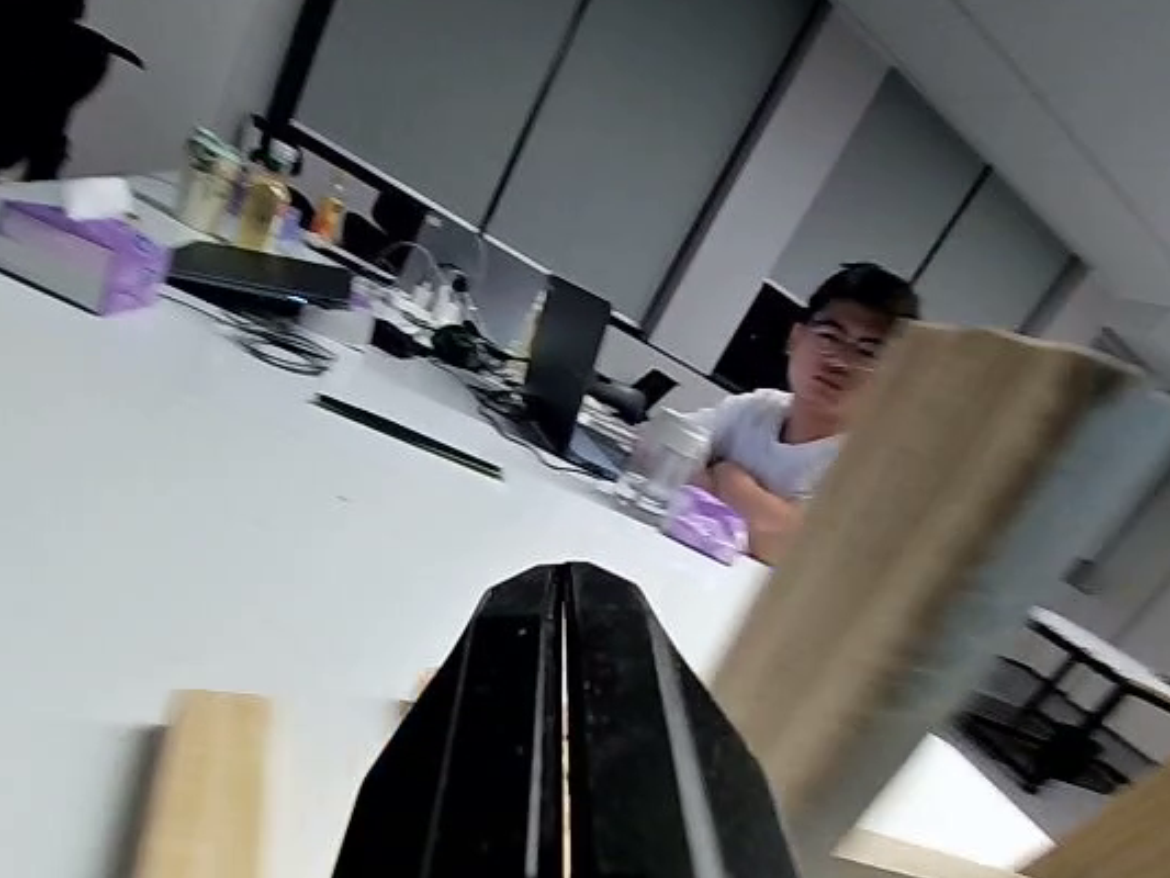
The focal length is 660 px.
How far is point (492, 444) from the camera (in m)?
0.889
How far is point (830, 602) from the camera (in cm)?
12.6
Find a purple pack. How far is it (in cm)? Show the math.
Location: (701, 519)
Endpoints: (669, 505), (748, 544)
Span in the image = √((748 - 669)² + (544 - 505)²) = 88 px
Real span ≈ 13.2 cm
Depth = focal length · real span / span in the image = 660 · 13.2 / 88 = 99.0 cm
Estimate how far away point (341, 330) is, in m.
0.939
